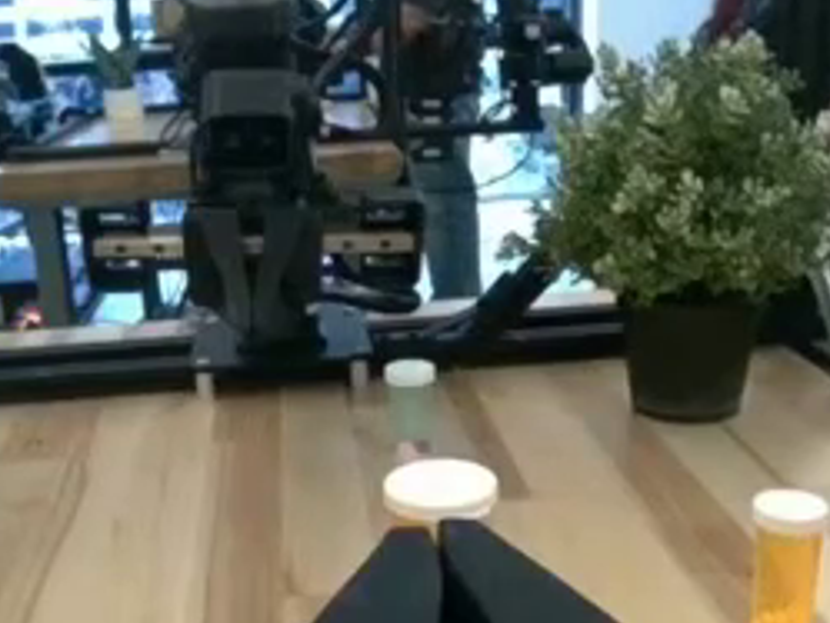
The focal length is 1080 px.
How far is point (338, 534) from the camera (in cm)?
53.9
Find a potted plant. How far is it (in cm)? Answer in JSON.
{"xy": [698, 211], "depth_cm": 55.8}
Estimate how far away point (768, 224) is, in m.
0.55
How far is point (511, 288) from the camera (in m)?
0.77
